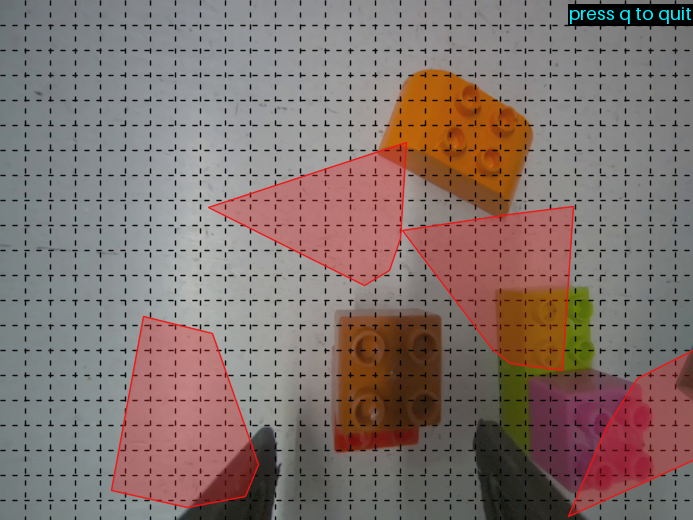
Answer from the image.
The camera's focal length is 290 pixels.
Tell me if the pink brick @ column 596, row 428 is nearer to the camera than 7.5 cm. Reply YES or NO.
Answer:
NO
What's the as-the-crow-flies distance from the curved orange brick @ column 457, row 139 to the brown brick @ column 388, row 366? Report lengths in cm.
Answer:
A string stretched from the curved orange brick @ column 457, row 139 to the brown brick @ column 388, row 366 would measure 8.5 cm.
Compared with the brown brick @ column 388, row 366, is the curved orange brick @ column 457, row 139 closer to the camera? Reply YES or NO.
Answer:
NO
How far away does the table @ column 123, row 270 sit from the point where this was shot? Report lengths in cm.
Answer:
The table @ column 123, row 270 has a depth from the camera of 10.9 cm.
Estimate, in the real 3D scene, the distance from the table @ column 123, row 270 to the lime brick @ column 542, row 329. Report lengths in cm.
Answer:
The 3D distance between the table @ column 123, row 270 and the lime brick @ column 542, row 329 comes to 16.4 cm.
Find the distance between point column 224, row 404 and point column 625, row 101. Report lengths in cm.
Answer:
A straight line from point column 224, row 404 to point column 625, row 101 would be 23.4 cm long.
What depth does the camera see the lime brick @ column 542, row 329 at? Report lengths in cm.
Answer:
From where the picture was taken, the lime brick @ column 542, row 329 is about 11.7 cm away.
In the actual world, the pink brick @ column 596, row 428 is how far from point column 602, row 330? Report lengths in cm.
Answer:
The pink brick @ column 596, row 428 and point column 602, row 330 are 6.4 cm apart.
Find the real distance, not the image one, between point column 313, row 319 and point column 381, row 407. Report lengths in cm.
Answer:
The distance separating point column 313, row 319 and point column 381, row 407 is roughly 4.4 cm.
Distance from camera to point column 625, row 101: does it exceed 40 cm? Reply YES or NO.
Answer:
NO
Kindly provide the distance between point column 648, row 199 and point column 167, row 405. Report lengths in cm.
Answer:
As the crow flies, point column 648, row 199 to point column 167, row 405 is 24.3 cm.
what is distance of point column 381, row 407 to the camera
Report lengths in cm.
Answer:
Measured from the camera, point column 381, row 407 is 8.8 cm away.
